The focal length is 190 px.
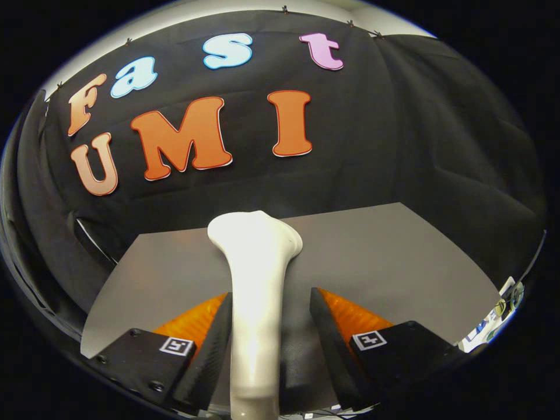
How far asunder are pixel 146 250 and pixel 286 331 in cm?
23.3

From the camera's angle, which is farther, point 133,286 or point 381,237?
point 381,237

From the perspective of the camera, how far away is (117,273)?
177 mm

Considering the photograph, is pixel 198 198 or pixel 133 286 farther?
pixel 198 198

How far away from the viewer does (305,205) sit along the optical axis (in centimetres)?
91.4

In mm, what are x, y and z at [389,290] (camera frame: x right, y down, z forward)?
(117, 96, 160)

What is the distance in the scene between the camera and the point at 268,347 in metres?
0.099

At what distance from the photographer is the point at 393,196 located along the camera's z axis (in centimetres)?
96.4

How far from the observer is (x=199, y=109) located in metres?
0.588

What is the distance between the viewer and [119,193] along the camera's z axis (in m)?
0.642

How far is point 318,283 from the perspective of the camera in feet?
0.595

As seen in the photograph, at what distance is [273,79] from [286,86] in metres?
0.068

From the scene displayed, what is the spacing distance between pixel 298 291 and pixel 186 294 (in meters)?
0.117

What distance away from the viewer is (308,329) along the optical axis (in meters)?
0.133

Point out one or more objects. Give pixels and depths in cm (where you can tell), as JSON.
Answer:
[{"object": "black cloth wall", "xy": [417, 146], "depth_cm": 72.7}, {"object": "flat grey tabletop", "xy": [388, 263], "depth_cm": 19.8}, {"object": "white plastic garment steamer", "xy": [255, 274]}]

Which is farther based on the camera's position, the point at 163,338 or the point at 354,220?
the point at 354,220

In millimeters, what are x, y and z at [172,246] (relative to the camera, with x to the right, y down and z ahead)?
(-151, 58, 236)

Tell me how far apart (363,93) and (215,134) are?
0.745 meters
